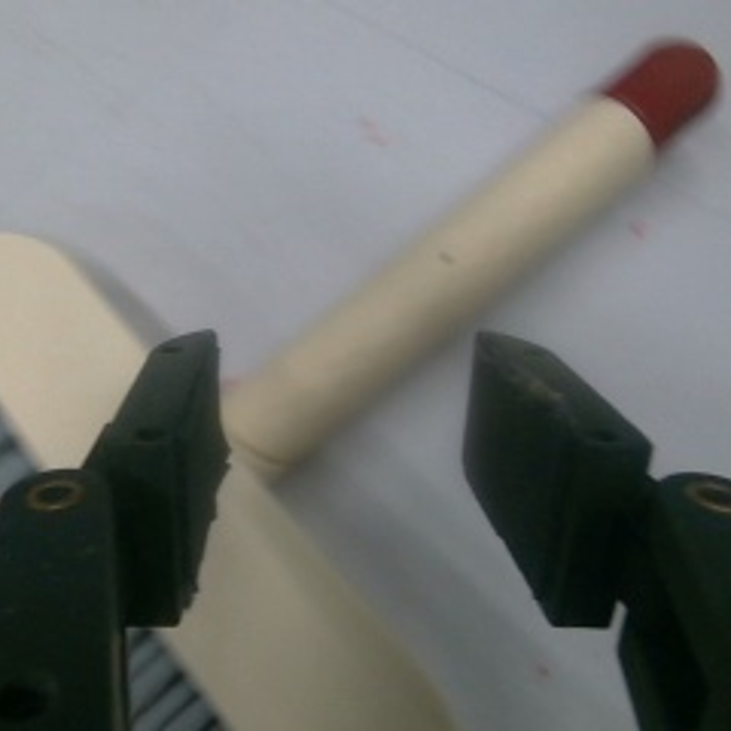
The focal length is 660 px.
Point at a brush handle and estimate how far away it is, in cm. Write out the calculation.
Pixel: (586, 162)
Edges: (445, 220), (501, 288)
Apparent size = √((501 − 445)² + (288 − 220)²) = 88 px
Real size ≈ 2.1 cm
Depth = focal length × real size ÷ apparent size = 660 × 2.1 ÷ 88 = 15.8 cm
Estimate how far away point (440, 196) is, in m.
0.175
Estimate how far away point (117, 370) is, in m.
0.138
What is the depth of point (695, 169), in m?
0.174
